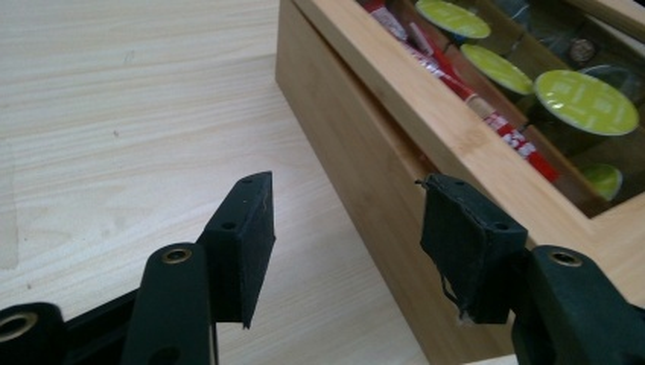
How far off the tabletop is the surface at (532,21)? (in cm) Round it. 6
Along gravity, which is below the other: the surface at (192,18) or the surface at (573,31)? surface at (192,18)
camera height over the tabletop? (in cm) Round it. 18
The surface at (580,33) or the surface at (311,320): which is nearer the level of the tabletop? surface at (311,320)
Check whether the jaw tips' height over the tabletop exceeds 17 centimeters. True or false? false
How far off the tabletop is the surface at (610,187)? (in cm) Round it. 6
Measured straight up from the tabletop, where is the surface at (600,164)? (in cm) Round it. 5
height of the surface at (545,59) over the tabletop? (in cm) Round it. 7
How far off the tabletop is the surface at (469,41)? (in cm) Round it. 7
